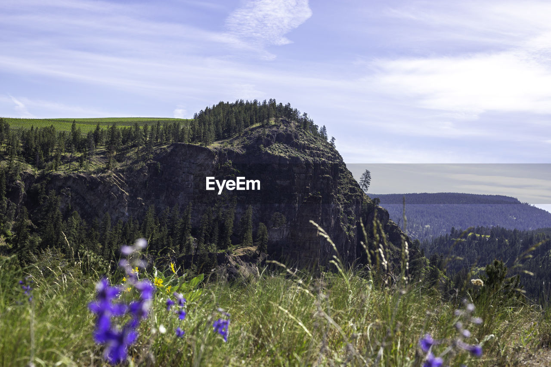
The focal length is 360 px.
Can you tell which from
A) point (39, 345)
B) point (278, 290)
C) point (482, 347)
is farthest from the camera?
point (278, 290)

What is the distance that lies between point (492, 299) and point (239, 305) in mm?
3701

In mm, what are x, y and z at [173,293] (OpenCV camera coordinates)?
(-1108, 1194, 3910)

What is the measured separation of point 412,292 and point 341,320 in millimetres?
1107

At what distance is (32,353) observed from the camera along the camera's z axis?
184 cm

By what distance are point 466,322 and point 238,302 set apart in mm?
2938

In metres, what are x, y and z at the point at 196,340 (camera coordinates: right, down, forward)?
(-0.67, 1.33, 3.03)

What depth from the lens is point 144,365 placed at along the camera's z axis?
9.46 ft

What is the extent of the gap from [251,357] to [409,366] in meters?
1.47

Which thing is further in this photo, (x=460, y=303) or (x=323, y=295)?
(x=460, y=303)

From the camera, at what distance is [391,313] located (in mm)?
3998

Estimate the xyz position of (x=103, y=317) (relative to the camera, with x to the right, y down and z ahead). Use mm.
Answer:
(-757, 592, 1583)

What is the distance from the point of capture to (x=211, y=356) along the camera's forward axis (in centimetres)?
292

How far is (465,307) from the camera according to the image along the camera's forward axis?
461cm

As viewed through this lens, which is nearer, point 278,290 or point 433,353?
point 433,353

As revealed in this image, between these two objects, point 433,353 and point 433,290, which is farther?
point 433,290

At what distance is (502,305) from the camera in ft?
18.1

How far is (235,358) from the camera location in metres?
3.05

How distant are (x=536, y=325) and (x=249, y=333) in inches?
192

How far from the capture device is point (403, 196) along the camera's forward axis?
12.0 feet

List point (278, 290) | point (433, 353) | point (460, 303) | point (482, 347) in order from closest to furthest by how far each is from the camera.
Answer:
point (433, 353)
point (482, 347)
point (278, 290)
point (460, 303)

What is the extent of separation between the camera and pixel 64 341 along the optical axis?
272cm

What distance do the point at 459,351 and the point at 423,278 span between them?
5.20 ft
